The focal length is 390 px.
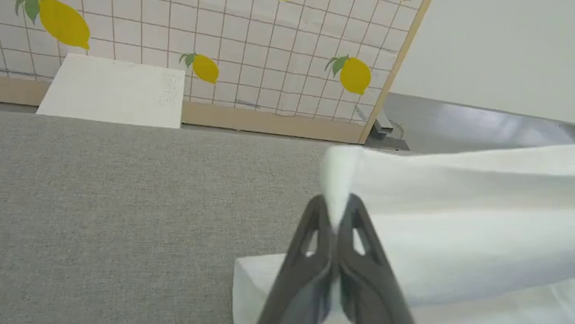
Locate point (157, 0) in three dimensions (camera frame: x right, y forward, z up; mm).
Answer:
(-241, 747, 300)

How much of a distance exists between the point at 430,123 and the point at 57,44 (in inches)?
40.65

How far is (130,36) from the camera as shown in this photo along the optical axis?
78.8cm

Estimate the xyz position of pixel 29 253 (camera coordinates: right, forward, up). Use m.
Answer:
(-0.163, 0.250, -0.057)

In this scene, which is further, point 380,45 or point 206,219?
point 380,45

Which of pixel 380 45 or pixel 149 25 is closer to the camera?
pixel 149 25

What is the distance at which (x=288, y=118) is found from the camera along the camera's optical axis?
96.7 cm

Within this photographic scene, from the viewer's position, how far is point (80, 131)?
1.148 ft

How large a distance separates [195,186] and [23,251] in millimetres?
124

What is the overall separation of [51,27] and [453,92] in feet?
3.53

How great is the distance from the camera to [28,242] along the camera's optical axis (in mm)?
256

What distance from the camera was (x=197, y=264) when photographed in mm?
267

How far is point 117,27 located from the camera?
2.534ft

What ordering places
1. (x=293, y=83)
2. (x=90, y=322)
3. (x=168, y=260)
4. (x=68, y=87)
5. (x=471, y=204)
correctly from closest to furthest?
(x=471, y=204), (x=90, y=322), (x=168, y=260), (x=68, y=87), (x=293, y=83)

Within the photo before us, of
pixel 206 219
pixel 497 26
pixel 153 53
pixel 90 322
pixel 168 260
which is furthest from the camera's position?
pixel 497 26

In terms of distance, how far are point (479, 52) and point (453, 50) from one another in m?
0.09

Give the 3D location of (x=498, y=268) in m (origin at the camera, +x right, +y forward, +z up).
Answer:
(0.099, 0.172, -0.050)

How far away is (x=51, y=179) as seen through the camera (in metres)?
0.30

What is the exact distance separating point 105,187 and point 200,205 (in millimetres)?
72

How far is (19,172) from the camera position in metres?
0.30

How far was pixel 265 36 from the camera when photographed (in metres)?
0.82

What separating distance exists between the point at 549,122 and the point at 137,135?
1685mm

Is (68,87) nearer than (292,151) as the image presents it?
No
